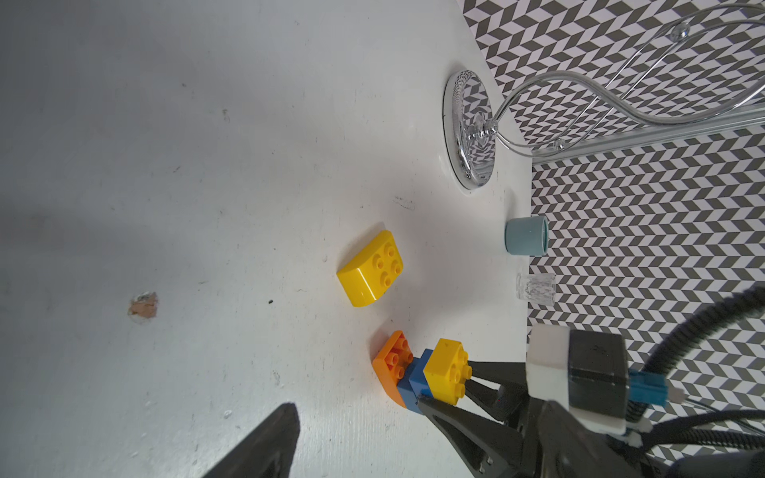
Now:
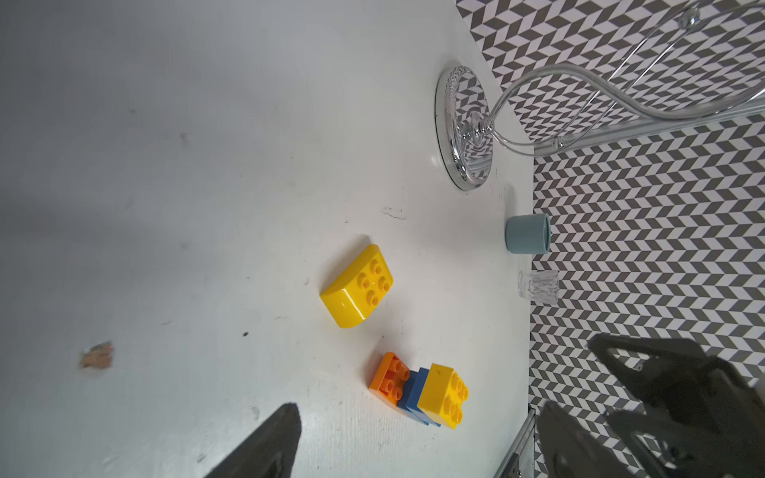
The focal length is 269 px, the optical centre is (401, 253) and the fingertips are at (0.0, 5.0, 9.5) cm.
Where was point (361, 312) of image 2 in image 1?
[373, 292]
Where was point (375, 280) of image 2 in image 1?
[389, 262]
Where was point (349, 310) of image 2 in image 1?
[362, 289]
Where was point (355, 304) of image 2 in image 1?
[368, 284]
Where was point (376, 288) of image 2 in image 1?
[389, 270]
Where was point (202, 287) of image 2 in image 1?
[235, 254]
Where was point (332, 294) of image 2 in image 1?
[348, 272]
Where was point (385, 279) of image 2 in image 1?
[397, 262]
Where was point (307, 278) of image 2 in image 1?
[326, 256]
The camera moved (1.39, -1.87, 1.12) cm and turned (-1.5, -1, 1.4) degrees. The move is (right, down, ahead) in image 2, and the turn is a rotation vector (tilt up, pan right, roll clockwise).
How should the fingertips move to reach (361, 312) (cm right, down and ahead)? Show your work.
In image 1: (373, 292)
Lens distortion: small
With the camera's turn undone = (373, 292) rotated by (1.5, 1, -1.4) degrees = (379, 285)
Disparity in y = 285 - 312 = -27 px
Pixels from centre = 285 - 253 = 32 px
Depth = (focal length * move down - pixels from centre * move ahead) / disparity = (269 * (-1.87) - 32 * 1.12) / (-27) = (-503.03 - 35.84) / (-27) = -538.87 / (-27) = 20.0 cm
Right of the camera ~ -3.0 cm
Down from the camera ~ 4.1 cm
From the fingertips = (right, down, depth) - fingertips = (-3.0, 4.1, 20.0) - (0.0, 5.0, 9.5) = (-3.0, -0.9, 10.5) cm
Between the fingers? no
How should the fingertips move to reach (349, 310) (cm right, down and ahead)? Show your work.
In image 1: (362, 289)
Lens distortion: small
With the camera's turn undone = (362, 289) rotated by (1.5, 1, -1.4) degrees = (368, 283)
Disparity in y = 283 - 310 = -27 px
Pixels from centre = 283 - 253 = 30 px
Depth = (focal length * move down - pixels from centre * move ahead) / disparity = (269 * (-1.87) - 30 * 1.12) / (-27) = (-503.03 - 33.6) / (-27) = -536.63 / (-27) = 19.9 cm
Right of the camera ~ -3.9 cm
Down from the camera ~ 3.9 cm
From the fingertips = (right, down, depth) - fingertips = (-3.9, 3.9, 19.9) - (0.0, 5.0, 9.5) = (-3.9, -1.1, 10.4) cm
Between the fingers? no
